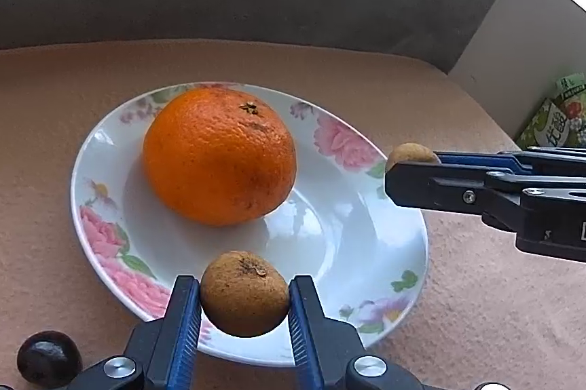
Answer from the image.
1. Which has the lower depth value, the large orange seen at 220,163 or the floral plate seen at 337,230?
The large orange is nearer the lens.
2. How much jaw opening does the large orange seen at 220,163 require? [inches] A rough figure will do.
It's about 3in across.
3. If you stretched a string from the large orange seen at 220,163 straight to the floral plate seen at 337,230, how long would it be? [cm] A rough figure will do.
Close to 9cm.
